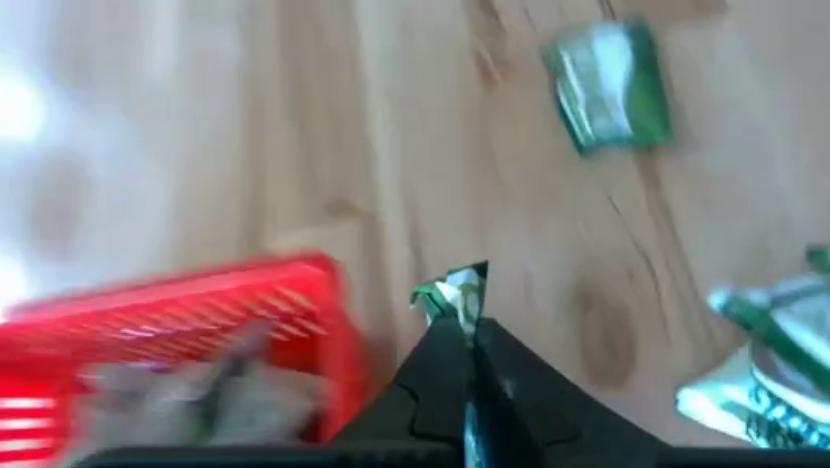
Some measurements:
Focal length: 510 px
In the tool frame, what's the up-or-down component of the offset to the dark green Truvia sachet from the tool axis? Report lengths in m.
0.060 up
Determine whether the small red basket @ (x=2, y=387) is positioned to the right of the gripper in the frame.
No.
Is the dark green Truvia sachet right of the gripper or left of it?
right
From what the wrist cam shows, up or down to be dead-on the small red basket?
down
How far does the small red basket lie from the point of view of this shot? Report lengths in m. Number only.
0.179
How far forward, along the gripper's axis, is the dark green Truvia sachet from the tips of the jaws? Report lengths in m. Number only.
0.091
